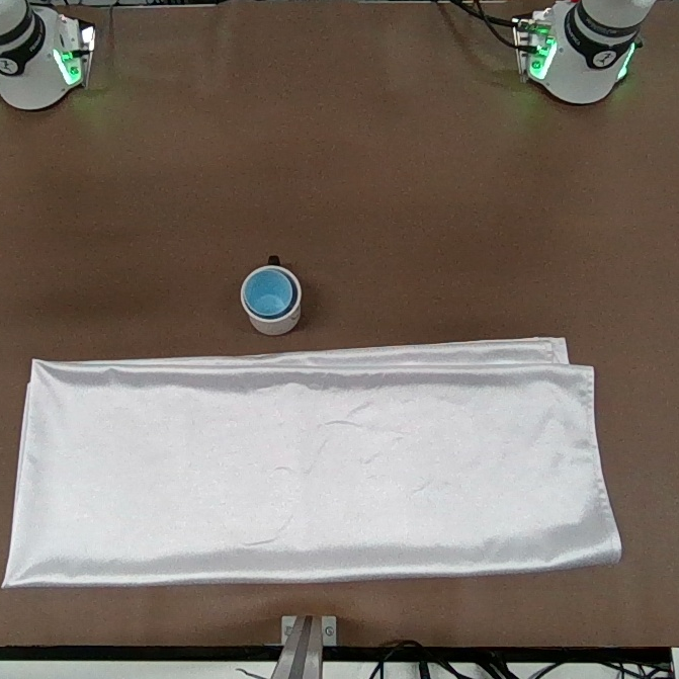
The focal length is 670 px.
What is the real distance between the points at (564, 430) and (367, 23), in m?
0.850
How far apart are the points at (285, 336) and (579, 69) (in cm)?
71.1
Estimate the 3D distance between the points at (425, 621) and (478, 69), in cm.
98.5
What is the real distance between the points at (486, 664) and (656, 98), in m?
1.040
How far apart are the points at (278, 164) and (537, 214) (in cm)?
47.1
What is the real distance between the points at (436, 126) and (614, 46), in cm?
31.8
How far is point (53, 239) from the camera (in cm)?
118.7
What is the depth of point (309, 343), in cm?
110.1
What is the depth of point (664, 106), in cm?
125.1
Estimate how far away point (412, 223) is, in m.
1.175
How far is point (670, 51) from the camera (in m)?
1.292
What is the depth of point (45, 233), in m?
1.188
